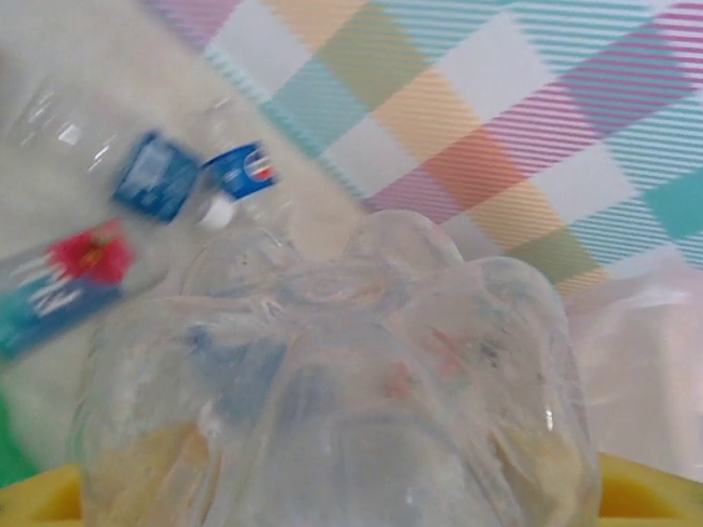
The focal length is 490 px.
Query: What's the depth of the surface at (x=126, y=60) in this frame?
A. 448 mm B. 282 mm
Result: A.
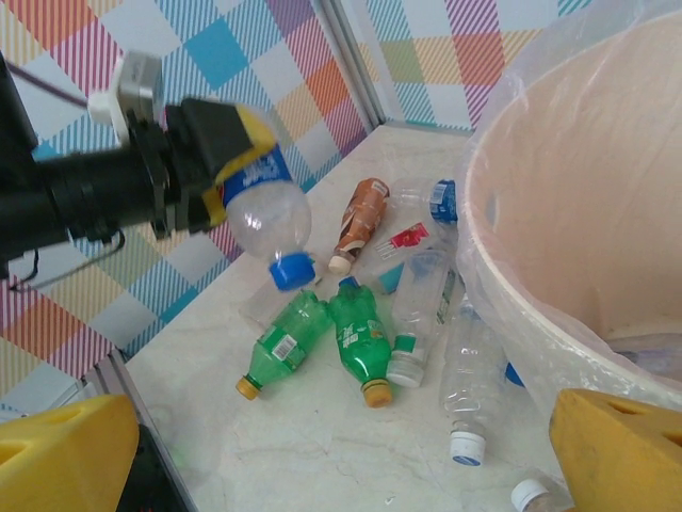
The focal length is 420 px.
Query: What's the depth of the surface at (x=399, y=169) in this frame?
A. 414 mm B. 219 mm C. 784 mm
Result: C.
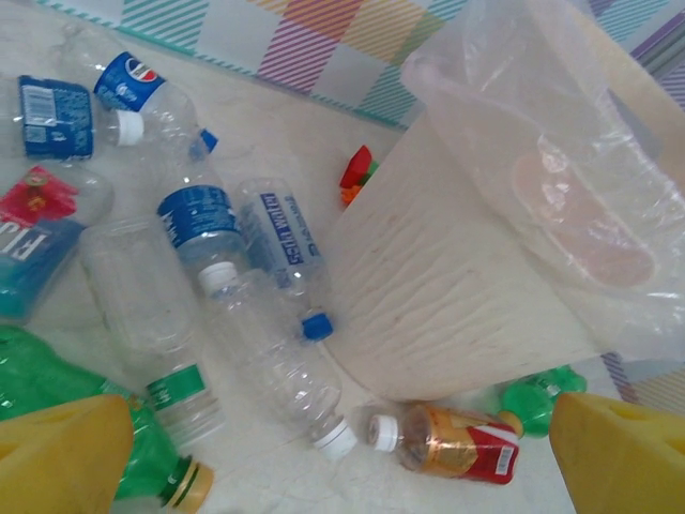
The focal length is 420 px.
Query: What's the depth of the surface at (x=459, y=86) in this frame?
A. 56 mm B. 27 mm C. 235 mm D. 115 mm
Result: C.
